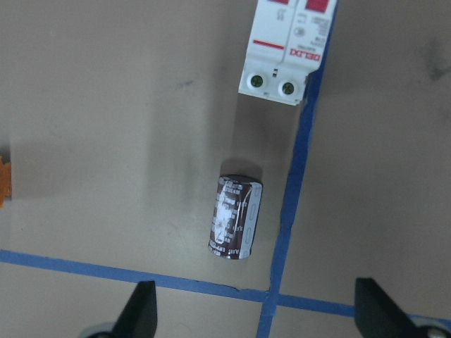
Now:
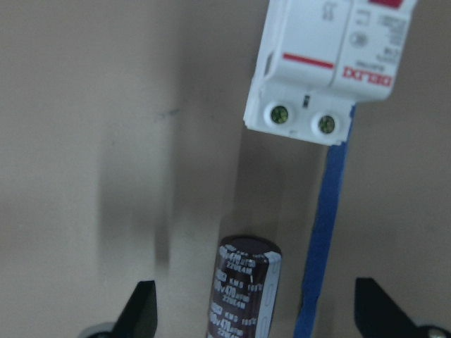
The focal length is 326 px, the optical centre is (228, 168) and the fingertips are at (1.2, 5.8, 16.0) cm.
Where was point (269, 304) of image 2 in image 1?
[252, 219]
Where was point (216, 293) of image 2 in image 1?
[216, 210]
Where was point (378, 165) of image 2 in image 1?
[337, 126]
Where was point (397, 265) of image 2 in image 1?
[352, 202]
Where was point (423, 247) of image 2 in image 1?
[371, 189]
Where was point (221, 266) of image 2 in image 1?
[219, 191]
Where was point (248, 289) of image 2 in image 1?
[237, 205]
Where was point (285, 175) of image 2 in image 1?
[268, 131]
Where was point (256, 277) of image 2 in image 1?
[242, 197]
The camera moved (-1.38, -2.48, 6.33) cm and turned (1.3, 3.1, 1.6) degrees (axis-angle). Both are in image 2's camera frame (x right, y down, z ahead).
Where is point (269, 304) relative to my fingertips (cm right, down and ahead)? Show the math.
In image 1: (252, 219)
Lens distortion: small
Without the rotation = (252, 219) rotated by (-1.3, -3.1, -1.6) degrees = (236, 226)
Disparity in y = 226 - 304 = -78 px
Pixels from centre = 226 - 168 = 58 px
Depth = (focal length · move down - pixels from centre · move ahead) / disparity = (326 · (-2.48) - 58 · 6.33) / (-78) = (-808.48 - 367.14) / (-78) = -1175.62 / (-78) = 15.1 cm
Right of the camera = (x - centre x) · depth / focal length = (269 - 228) · 15.1 / 326 = 1.9 cm
Down from the camera = (y - centre y) · depth / focal length = (304 - 168) · 15.1 / 326 = 6.3 cm
Offset = (right, down, depth) - fingertips = (1.9, 6.3, 15.1) - (1.2, 5.8, 16.0) = (0.7, 0.5, -0.9) cm
Between the fingers? yes
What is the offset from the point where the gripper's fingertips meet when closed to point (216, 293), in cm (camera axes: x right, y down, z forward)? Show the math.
In image 1: (216, 210)
Lens distortion: small
Without the rotation = (216, 210) rotated by (-1.3, -3.1, -1.6) degrees = (200, 218)
Disparity in y = 218 - 293 = -75 px
Pixels from centre = 218 - 168 = 50 px
Depth = (focal length · move down - pixels from centre · move ahead) / disparity = (326 · (-2.48) - 50 · 6.33) / (-75) = (-808.48 - 316.5) / (-75) = -1124.98 / (-75) = 15.0 cm
Right of the camera = (x - centre x) · depth / focal length = (216 - 228) · 15.0 / 326 = -0.6 cm
Down from the camera = (y - centre y) · depth / focal length = (293 - 168) · 15.0 / 326 = 5.8 cm
Offset = (right, down, depth) - fingertips = (-0.6, 5.8, 15.0) - (1.2, 5.8, 16.0) = (-1.8, 0.0, -1.0) cm
Between the fingers? yes
